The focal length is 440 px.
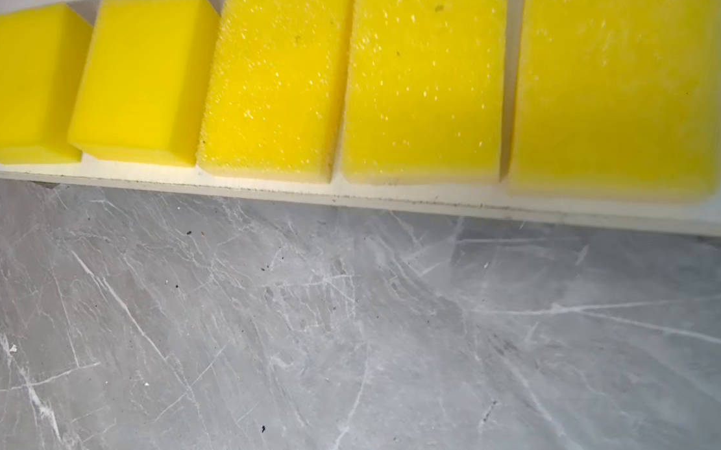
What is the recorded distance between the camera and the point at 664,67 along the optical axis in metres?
0.181

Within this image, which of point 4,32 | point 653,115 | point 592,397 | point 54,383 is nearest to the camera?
point 653,115

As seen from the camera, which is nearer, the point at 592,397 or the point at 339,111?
the point at 339,111

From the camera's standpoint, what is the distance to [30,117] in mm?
241

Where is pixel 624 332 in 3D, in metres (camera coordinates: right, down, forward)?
(0.135, 0.054, 0.241)

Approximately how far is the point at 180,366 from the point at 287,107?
0.188 meters

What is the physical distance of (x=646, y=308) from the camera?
242 millimetres

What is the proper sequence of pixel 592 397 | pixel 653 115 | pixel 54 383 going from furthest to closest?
1. pixel 54 383
2. pixel 592 397
3. pixel 653 115

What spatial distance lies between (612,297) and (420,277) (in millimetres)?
100

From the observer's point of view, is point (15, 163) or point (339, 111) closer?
point (339, 111)

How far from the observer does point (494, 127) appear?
19.0 cm

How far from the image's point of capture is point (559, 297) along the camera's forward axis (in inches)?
9.89

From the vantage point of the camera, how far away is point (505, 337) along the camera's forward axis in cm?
25.2

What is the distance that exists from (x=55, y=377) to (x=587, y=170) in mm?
373

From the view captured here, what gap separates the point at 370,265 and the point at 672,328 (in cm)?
15.8

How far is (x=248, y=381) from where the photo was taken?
0.908ft

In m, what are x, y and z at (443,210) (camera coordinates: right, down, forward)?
(0.038, -0.006, 0.217)

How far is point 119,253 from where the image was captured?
1.052 ft

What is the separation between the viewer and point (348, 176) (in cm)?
20.8

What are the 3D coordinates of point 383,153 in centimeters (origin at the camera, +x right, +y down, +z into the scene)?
(0.8, -2.9, 19.8)

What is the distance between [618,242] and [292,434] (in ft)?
0.700

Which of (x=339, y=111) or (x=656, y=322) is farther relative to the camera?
(x=656, y=322)

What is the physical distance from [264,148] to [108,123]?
0.313ft
